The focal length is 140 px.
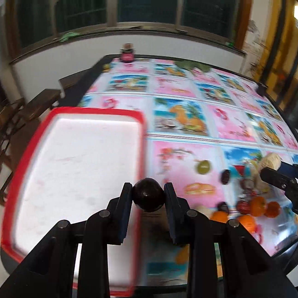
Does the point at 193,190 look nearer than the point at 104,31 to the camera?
Yes

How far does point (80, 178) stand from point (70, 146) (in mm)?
71

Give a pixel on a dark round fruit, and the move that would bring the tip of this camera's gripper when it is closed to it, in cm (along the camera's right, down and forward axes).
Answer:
(148, 194), offset (0.1, 0.0, -2.5)

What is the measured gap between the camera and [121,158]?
0.230 meters

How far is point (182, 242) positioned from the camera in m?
0.064

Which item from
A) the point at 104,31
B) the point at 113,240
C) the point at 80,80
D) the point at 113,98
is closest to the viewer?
the point at 113,240

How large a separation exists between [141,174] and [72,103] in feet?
0.938

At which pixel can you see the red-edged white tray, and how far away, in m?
(74, 165), 0.211 m

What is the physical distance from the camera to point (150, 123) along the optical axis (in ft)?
0.970

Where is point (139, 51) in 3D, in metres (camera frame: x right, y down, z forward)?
(-0.086, -0.928, 1.111)

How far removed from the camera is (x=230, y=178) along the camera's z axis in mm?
224

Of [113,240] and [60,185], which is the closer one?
[113,240]

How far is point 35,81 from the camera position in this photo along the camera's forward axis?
1.153 metres

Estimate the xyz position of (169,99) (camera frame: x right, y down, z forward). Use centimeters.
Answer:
(5.7, -13.5, 36.2)

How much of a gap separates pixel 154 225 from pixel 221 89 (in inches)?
19.81

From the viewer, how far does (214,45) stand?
1014mm

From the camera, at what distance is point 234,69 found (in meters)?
1.186

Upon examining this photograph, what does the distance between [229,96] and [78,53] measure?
1400 millimetres

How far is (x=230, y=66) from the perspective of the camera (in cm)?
116.3
